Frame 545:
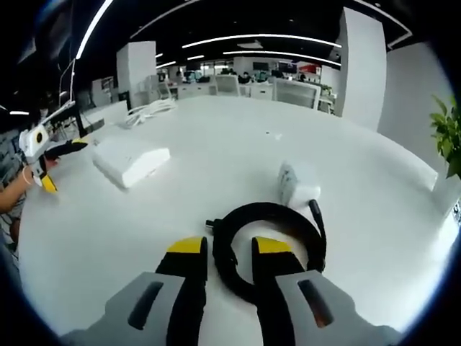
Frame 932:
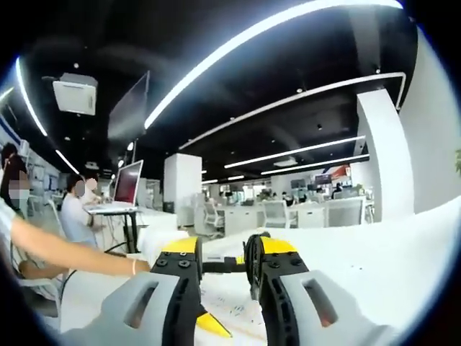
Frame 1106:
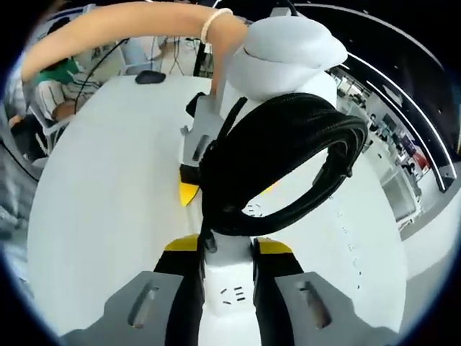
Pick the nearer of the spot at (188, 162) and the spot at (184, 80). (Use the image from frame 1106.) The spot at (188, 162)
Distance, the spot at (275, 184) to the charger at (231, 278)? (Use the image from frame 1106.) 17.8 centimetres
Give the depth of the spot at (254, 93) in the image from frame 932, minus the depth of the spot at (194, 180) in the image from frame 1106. 233.5 centimetres
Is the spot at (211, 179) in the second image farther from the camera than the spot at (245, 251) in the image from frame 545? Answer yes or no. Yes
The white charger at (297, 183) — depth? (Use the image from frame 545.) 13.2 centimetres
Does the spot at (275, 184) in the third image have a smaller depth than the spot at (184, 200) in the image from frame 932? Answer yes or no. Yes
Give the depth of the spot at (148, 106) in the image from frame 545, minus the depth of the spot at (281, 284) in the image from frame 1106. 42.1 centimetres
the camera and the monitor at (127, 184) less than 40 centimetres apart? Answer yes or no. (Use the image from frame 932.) No
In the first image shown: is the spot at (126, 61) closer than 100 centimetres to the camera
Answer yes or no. No
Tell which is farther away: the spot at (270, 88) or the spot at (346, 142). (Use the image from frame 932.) The spot at (346, 142)
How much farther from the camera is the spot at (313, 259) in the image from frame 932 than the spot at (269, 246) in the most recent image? 30.7 centimetres
